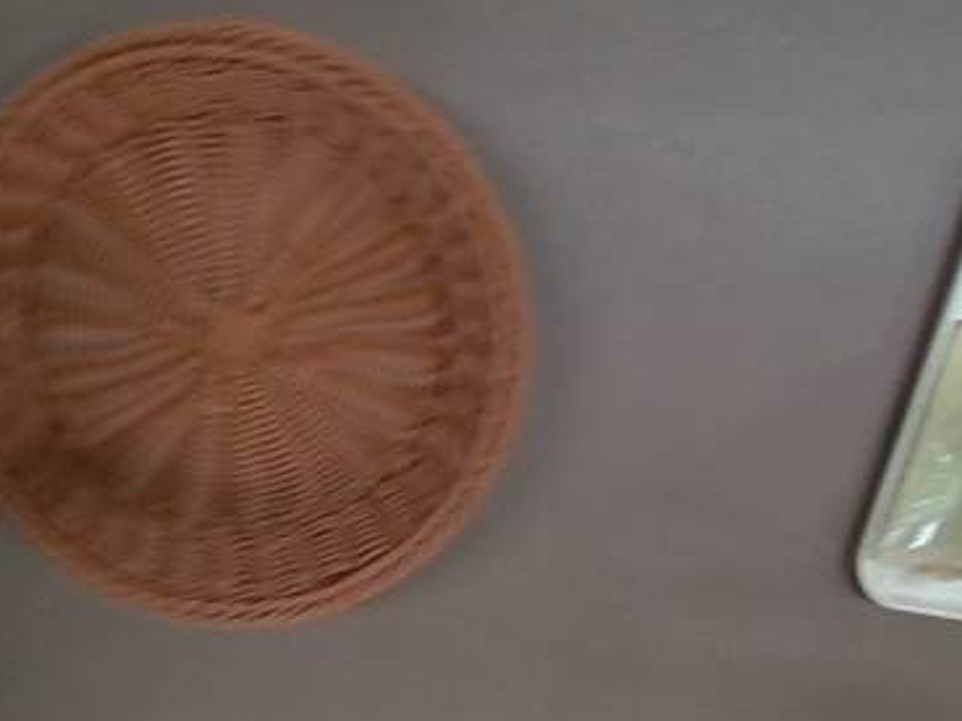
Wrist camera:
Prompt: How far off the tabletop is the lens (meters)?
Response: 0.553

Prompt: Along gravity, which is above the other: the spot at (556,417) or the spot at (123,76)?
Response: spot at (123,76)

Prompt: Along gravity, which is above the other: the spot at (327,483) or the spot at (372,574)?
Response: spot at (372,574)

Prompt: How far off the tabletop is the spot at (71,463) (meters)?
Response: 0.026

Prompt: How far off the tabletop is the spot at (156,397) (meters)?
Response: 0.016

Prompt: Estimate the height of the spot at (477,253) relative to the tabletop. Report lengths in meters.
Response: 0.039

